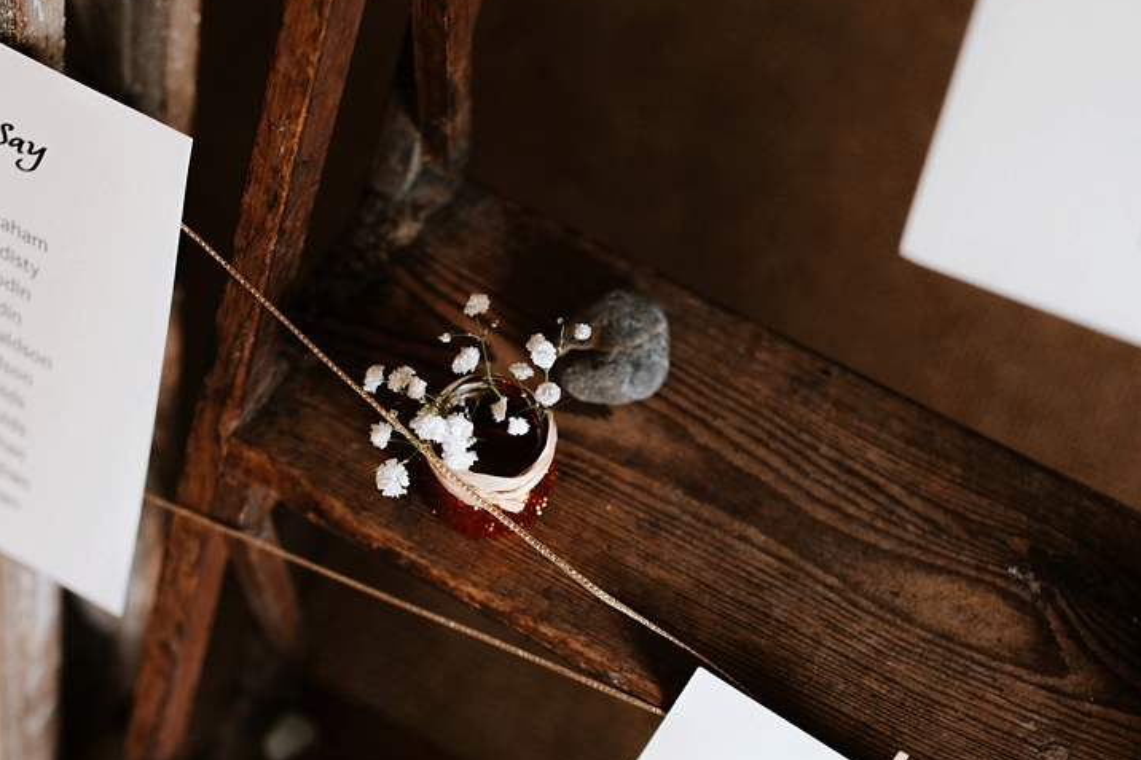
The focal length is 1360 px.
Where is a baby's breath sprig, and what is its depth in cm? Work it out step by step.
Pixel: (466, 395)
Opposite edges: (376, 467), (587, 324)
Span in pixels = sqrt((587 - 376)^2 + (467 - 324)^2) = 255 px
True span: about 8.0 cm
Distance from the camera = focal length * true span / span in pixels = 1360 * 8.0 / 255 = 42.7 cm
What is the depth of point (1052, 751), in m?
0.427
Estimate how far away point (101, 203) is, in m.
0.402
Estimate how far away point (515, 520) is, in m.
0.440
